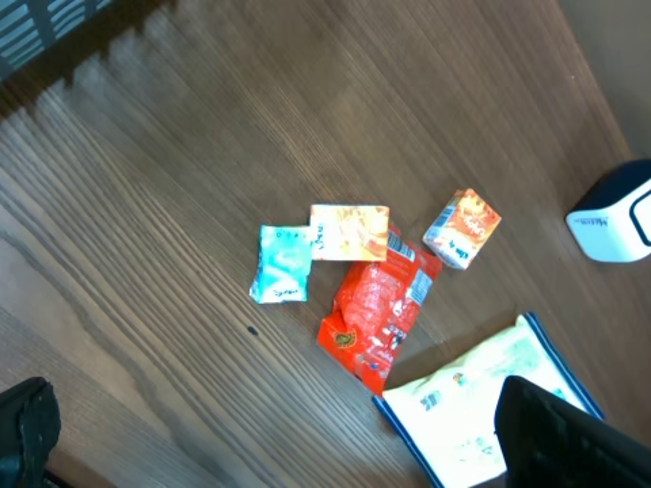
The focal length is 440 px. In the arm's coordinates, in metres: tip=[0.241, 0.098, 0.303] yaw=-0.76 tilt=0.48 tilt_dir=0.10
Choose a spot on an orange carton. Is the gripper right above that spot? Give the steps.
Orange carton: pixel (459, 232)
Going straight down, the gripper lands at: (162, 247)
Gap right in the image ≈ 0.304 m
Gap up in the image ≈ 0.011 m
Image right, in the arm's axes = (cos(yaw), sin(yaw)) = (cos(-0.76), sin(-0.76)) = (0.725, -0.689)
Image up, in the arm's axes = (-sin(yaw), cos(yaw)) = (0.689, 0.725)
Move = gap right * image right + gap up * image up = 0.304 * (0.725, -0.689) + 0.011 * (0.689, 0.725) = (0.228, -0.201) m
New position = tip + move = (0.241, 0.098) + (0.228, -0.201) = (0.469, -0.103) m
Distance to move = sqrt(0.228^2 + (-0.201)^2) = 0.304 m
Lined up (within 0.02 m)? 0.304 >= 0.02, so no
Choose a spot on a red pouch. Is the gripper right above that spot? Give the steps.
Red pouch: pixel (368, 323)
Going straight down, the gripper lands at: (162, 247)
Gap right in the image ≈ 0.192 m
Gap up in the image ≈ -0.076 m
Image right, in the arm's axes = (cos(yaw), sin(yaw)) = (cos(-0.76), sin(-0.76)) = (0.725, -0.689)
Image up, in the arm's axes = (-sin(yaw), cos(yaw)) = (0.689, 0.725)
Move = gap right * image right + gap up * image up = 0.192 * (0.725, -0.689) + (-0.076) * (0.689, 0.725) = (0.087, -0.187) m
New position = tip + move = (0.241, 0.098) + (0.087, -0.187) = (0.328, -0.089) m
Distance to move = sqrt(0.087^2 + (-0.187)^2) = 0.206 m
Lined up (within 0.02 m)? 0.206 >= 0.02, so no
